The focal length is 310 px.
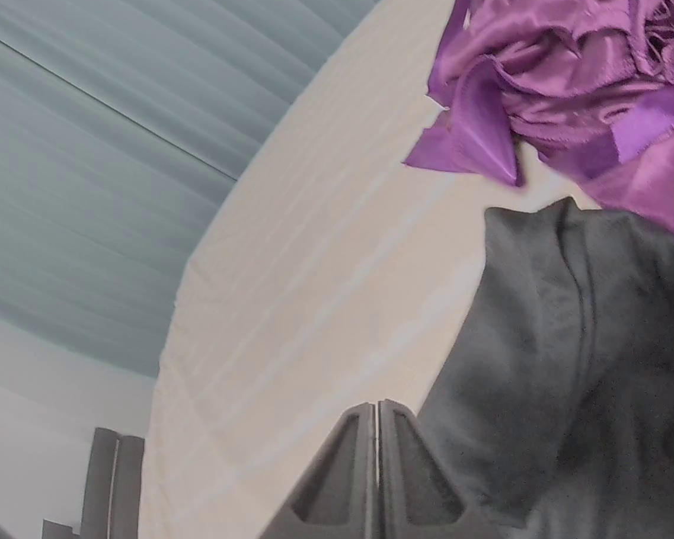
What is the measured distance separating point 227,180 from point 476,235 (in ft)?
4.477

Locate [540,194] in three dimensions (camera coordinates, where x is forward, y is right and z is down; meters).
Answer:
(0.145, 0.113, -0.041)

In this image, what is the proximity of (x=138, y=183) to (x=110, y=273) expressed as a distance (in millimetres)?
576

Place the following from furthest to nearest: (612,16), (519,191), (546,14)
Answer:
1. (519,191)
2. (546,14)
3. (612,16)

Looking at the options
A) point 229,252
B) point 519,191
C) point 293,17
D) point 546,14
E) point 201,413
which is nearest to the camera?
point 546,14

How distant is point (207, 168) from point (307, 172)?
3.358 feet

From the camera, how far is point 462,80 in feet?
0.455

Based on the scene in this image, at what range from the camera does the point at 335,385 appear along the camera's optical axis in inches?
8.64

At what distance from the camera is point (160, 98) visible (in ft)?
3.488

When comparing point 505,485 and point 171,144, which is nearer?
point 505,485

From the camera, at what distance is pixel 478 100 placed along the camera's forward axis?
0.139 meters

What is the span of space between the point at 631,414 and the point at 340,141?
0.427 m

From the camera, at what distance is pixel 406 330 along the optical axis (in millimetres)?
189

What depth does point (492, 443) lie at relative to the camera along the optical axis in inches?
4.15

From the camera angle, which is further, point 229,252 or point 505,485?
point 229,252

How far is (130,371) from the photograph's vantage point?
194.4 cm

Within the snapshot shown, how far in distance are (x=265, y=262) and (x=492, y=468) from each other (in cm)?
38.8

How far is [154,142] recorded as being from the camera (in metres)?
1.163

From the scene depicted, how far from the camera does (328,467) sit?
0.215ft

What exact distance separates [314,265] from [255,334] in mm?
121

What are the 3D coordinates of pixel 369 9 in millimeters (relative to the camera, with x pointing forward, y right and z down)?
(1017, 113, -1078)

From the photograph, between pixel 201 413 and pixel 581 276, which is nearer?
pixel 581 276

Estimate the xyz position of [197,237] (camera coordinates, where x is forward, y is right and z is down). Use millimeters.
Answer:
(1485, -703, -152)
